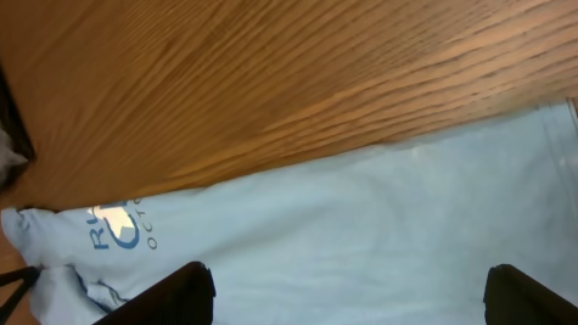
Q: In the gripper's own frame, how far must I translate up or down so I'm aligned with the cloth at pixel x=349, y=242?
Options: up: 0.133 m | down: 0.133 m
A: down: 0.133 m
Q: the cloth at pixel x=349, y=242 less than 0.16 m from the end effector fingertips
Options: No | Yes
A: No
